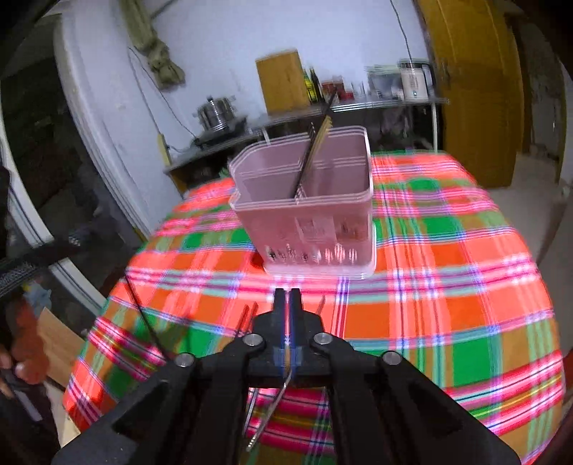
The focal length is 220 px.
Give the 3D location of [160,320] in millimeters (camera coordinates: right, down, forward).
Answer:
(-184, 120, 273)

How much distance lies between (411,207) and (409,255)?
3.81 inches

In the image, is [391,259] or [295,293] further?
[391,259]

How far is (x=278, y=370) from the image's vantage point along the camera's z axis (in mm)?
66

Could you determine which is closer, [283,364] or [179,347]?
[283,364]

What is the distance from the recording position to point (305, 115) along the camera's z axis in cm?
104.5

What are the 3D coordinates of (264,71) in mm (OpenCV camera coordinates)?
(-140, -1176, 1205)

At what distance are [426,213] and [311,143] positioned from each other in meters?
0.21

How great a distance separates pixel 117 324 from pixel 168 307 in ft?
0.45

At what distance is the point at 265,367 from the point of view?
0.220 feet

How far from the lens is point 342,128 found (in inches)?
53.10

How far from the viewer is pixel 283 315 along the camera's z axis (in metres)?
0.09

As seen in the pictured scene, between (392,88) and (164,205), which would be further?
(164,205)

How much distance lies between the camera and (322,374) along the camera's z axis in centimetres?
6.4

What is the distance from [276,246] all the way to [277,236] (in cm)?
2.0

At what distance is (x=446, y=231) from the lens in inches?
9.39

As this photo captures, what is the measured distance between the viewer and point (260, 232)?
24.1 centimetres

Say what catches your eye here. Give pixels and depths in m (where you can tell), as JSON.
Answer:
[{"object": "silver chopstick", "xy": [271, 412]}, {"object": "holder", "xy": [315, 221], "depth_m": 0.207}]
